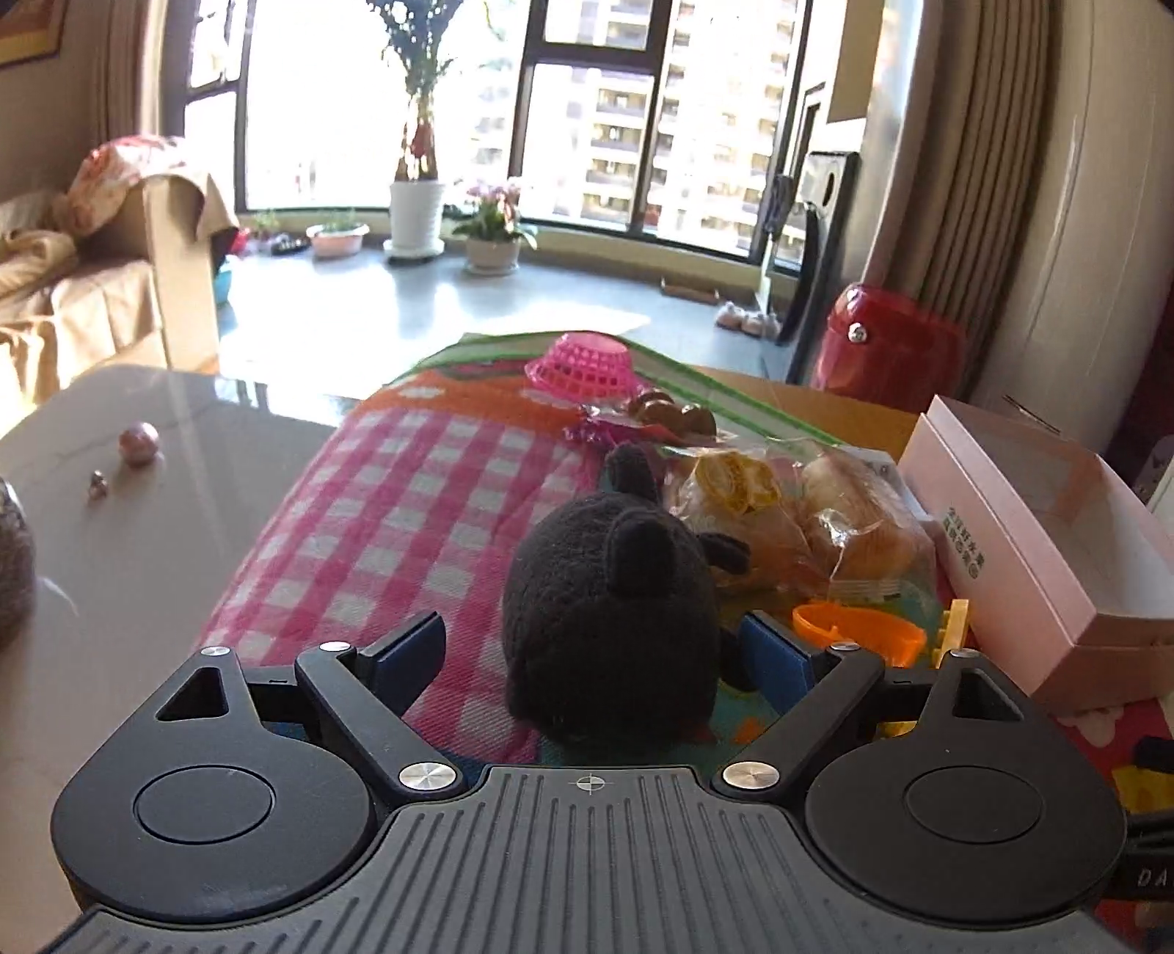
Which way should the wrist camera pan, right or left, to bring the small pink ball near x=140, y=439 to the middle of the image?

left

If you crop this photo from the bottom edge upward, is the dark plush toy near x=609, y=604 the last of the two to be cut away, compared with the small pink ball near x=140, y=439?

no

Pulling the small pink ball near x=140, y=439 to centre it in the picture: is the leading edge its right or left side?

right

